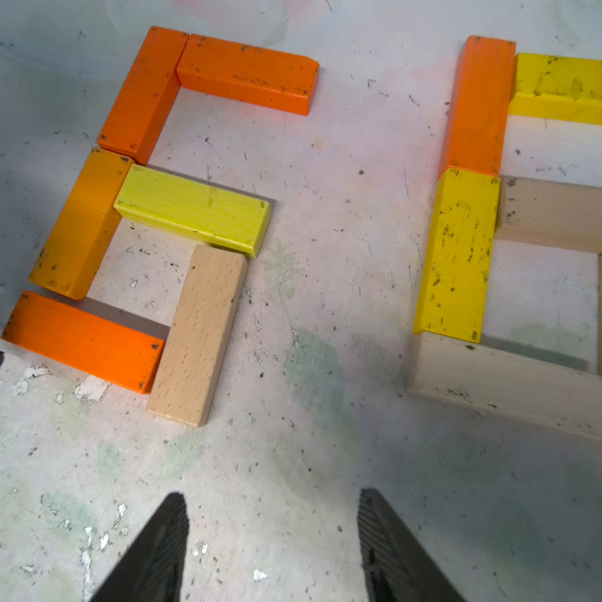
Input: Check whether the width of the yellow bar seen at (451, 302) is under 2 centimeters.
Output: No
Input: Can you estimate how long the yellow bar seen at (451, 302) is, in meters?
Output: 0.089 meters
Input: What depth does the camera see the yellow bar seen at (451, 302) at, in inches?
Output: 6.9 inches
